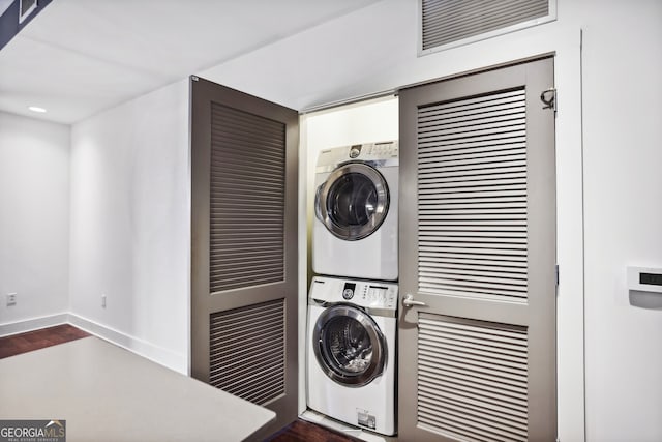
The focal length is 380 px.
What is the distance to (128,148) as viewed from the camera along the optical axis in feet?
11.6

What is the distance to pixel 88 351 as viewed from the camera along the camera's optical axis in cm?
118

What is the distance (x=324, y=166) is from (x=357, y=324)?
3.48 ft

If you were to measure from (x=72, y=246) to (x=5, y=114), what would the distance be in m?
1.51

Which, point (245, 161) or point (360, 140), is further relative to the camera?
point (360, 140)

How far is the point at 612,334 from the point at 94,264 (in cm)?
437

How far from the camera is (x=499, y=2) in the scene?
175 cm

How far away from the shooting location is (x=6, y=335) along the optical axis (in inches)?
153

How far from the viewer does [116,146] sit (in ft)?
12.2

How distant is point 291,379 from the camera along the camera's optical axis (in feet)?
7.93

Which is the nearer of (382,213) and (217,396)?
(217,396)

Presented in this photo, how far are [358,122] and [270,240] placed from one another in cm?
127

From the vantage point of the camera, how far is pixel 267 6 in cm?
213

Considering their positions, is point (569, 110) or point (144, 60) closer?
point (569, 110)

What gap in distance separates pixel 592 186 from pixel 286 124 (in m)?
1.64

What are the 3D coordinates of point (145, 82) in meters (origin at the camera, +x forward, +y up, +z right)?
(3.17, 1.15, -1.55)

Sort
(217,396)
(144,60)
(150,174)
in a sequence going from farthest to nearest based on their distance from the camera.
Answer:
1. (150,174)
2. (144,60)
3. (217,396)

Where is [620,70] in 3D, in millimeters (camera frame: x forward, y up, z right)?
(1468, 579, 1117)

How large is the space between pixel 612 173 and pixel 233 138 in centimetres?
175

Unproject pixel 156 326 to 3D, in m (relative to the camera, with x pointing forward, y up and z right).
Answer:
(3.19, -0.89, -1.46)

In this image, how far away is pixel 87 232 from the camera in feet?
13.5

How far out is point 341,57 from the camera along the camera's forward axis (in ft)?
7.32

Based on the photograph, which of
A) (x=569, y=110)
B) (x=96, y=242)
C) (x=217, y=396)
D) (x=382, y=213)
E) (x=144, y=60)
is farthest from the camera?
(x=96, y=242)
